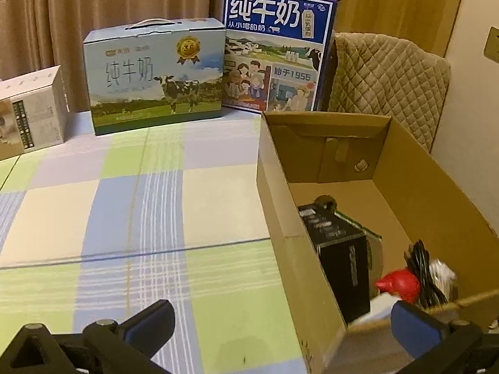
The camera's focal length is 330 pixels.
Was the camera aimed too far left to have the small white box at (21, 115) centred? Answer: No
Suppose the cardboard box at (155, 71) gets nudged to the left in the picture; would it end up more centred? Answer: No
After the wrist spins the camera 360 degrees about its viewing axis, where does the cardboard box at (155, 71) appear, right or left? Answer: Left
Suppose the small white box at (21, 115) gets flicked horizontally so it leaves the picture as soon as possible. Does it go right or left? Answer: Left
